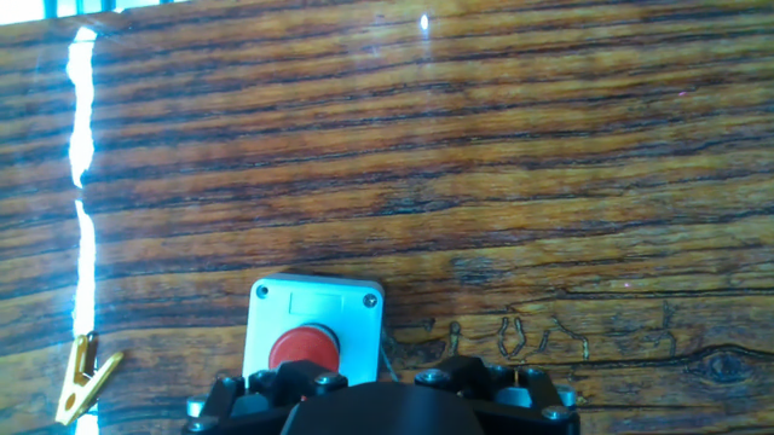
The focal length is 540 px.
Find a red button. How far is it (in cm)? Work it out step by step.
Position in the image: (302, 348)
Endpoints: (273, 345), (338, 349)
Span in pixels = sqrt((338 - 273)**2 + (349 - 345)**2) = 65 px
True span ~ 3.1 cm
Depth = focal length * true span / span in pixels = 540 * 3.1 / 65 = 25.8 cm
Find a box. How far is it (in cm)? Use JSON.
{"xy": [317, 311], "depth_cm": 28.9}
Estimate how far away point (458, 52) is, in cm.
36.2
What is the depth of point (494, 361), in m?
0.35
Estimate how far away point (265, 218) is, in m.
0.36
